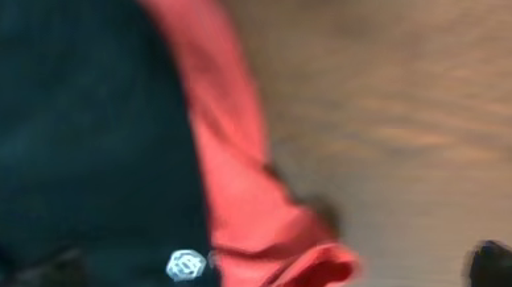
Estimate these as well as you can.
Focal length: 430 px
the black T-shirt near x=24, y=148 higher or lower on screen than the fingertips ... higher
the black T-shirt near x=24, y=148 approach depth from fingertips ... 6 in
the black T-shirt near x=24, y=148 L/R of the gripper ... left
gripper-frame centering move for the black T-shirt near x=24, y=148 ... left: 6 in, down: 2 in
